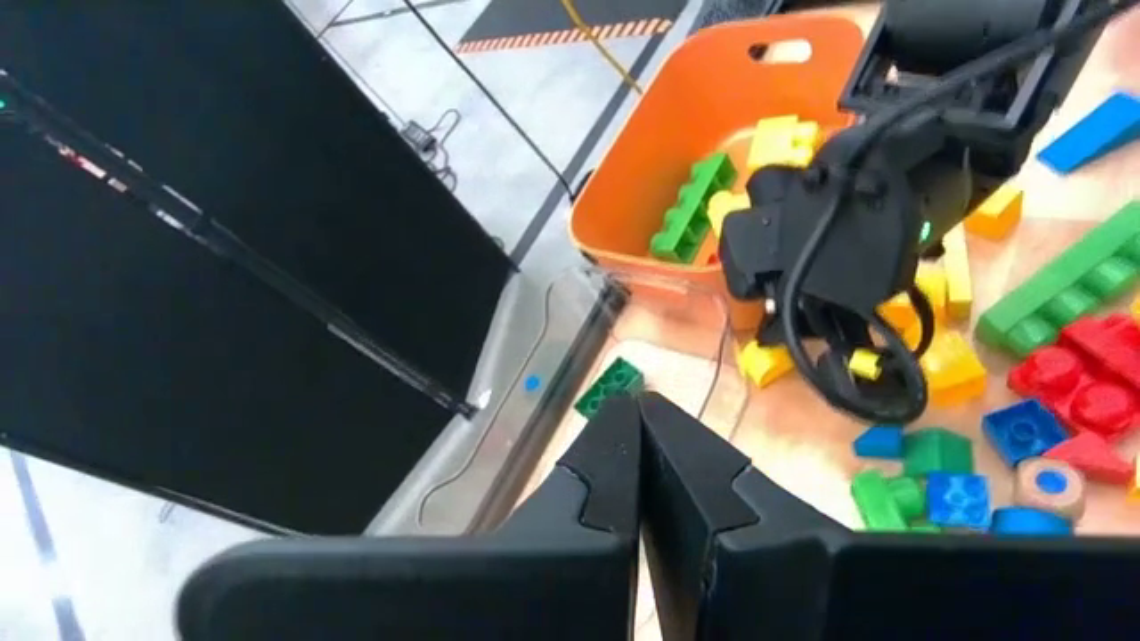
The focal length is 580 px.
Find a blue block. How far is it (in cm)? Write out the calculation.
Location: (1023, 430)
Endpoints: (1014, 406), (1034, 457)
Size in the image = √((1034 − 1014)² + (457 − 406)²) = 55 px
Physical size ≈ 3.2 cm
Distance = focal length × physical size ÷ size in the image = 580 × 3.2 ÷ 55 = 33.7 cm
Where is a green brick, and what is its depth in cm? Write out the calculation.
Location: (1087, 276)
Endpoints: (1051, 260), (1090, 311)
Size in the image = √((1090 − 1051)² + (311 − 260)²) = 64 px
Physical size ≈ 4.0 cm
Distance = focal length × physical size ÷ size in the image = 580 × 4.0 ÷ 64 = 36.2 cm
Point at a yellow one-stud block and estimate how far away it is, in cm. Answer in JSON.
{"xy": [991, 221], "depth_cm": 43.1}
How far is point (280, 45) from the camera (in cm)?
124.7
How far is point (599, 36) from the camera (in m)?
2.464
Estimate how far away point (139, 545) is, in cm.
221.0
